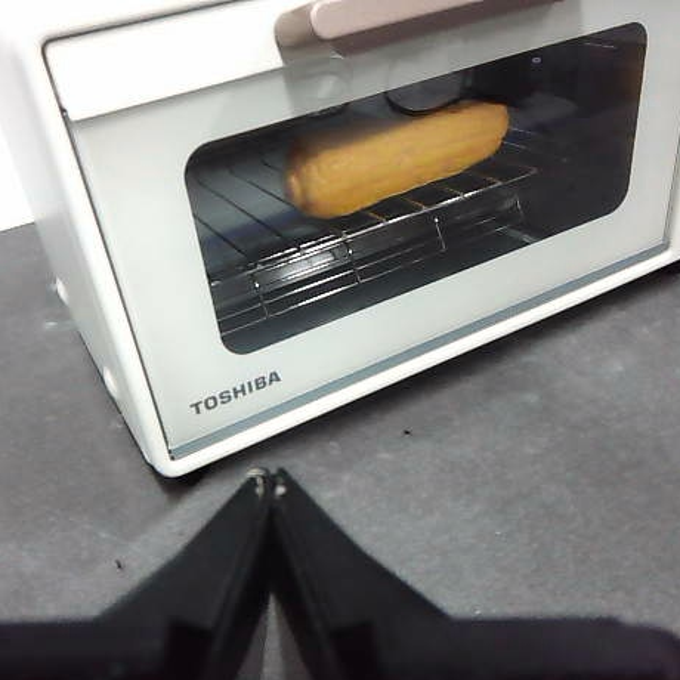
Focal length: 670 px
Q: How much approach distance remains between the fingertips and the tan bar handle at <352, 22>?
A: 4.8 in.
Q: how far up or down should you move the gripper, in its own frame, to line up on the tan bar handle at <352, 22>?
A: 3.7 in up.
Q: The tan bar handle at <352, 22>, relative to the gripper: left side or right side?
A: Right.
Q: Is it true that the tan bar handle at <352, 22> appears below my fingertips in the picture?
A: No.
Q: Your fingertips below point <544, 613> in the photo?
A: No.
